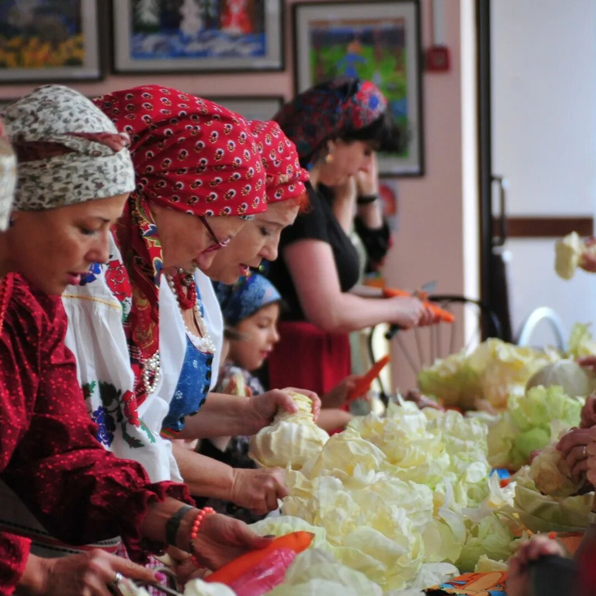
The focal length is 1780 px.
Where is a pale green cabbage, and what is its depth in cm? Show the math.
Location: (531, 425)
Edges: (489, 458), (581, 397)
Size in the image = √((581 - 489)² + (458 - 397)²) = 110 px
True size ≈ 18.1 cm
Depth = focal length · true size / size in the image = 1780 · 18.1 / 110 = 292.9 cm
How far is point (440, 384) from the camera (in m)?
3.702
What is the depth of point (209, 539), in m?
2.152
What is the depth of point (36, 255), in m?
2.076
